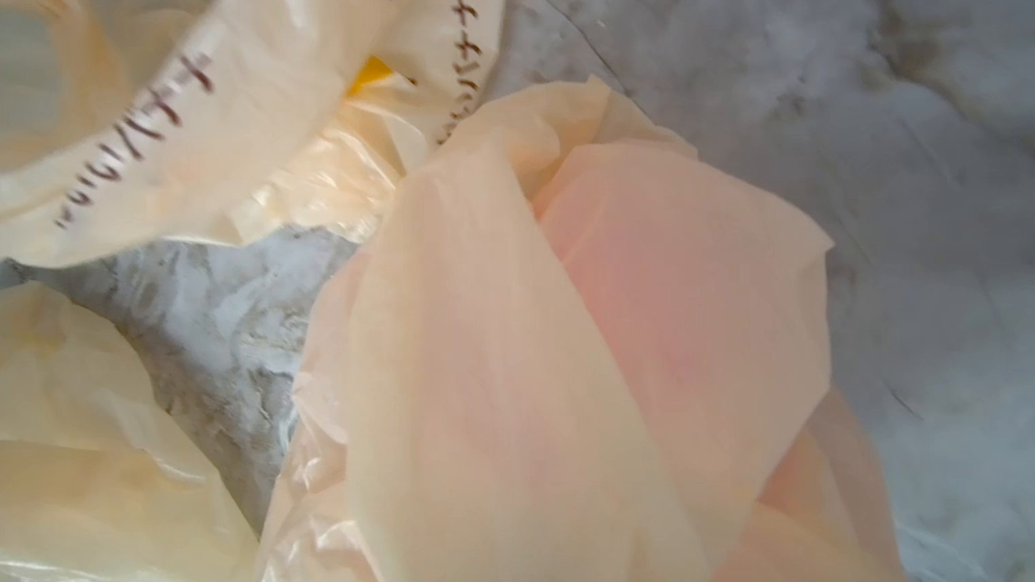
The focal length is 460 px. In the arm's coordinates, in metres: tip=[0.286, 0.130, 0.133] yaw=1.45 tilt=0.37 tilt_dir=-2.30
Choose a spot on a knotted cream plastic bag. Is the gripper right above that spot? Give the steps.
Knotted cream plastic bag: pixel (68, 542)
Going straight down, the gripper lands at: (609, 331)
Offset right in the picture ≈ -0.245 m
Offset up in the picture ≈ -0.100 m
Picture right, in the arm's axes = (cos(yaw), sin(yaw)) = (cos(1.45), sin(1.45)) = (0.121, 0.993)
Picture up, in the arm's axes = (-sin(yaw), cos(yaw)) = (-0.993, 0.121)
Move = offset right × picture right + offset up × picture up = -0.245 × (0.121, 0.993) + (-0.100) × (-0.993, 0.121) = (0.070, -0.255) m
New position = tip + move = (0.286, 0.130) + (0.070, -0.255) = (0.356, -0.125) m
Distance to move = √(0.070² + (-0.255)²) = 0.264 m
Lined up (within 0.02 m)? 0.264 ≥ 0.02, so no
